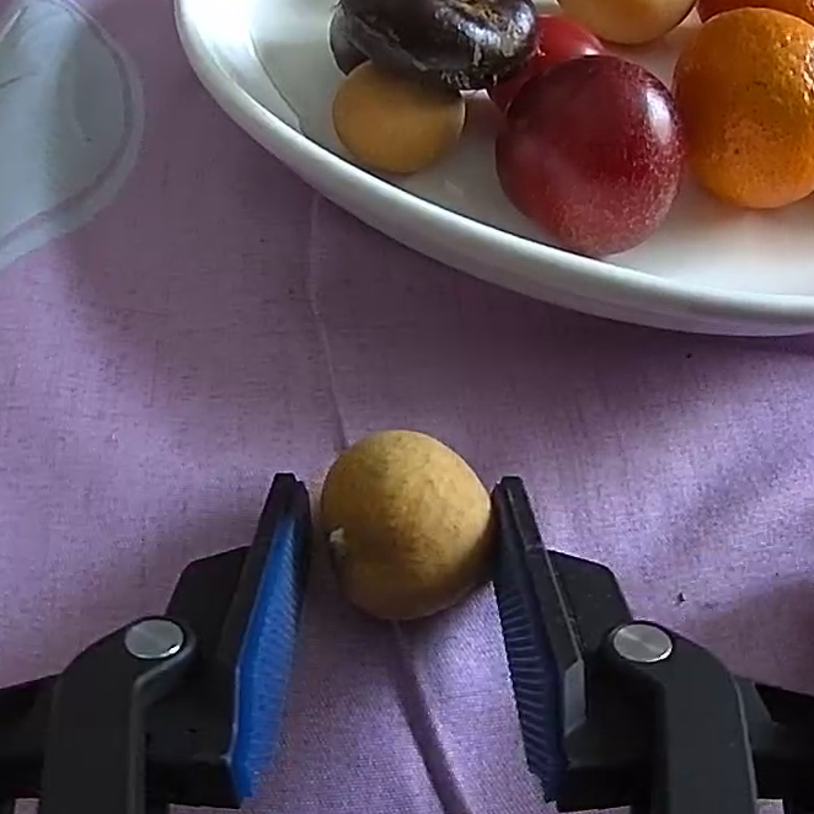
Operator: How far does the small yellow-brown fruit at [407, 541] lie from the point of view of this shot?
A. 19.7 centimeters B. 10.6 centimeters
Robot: B
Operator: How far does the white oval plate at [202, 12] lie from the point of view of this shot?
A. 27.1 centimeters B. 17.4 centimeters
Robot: B
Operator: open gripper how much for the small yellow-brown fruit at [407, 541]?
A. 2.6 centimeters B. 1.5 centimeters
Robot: A
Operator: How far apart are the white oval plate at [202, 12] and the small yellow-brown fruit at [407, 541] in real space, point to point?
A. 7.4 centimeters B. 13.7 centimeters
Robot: B
